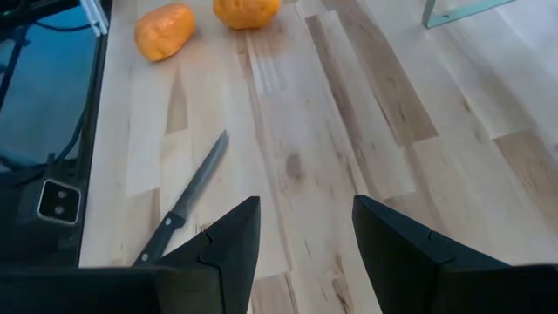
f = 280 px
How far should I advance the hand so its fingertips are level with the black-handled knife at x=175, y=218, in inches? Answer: about 6.2 inches
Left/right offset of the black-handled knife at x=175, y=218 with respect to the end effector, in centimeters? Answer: 12.6 centimeters to the left
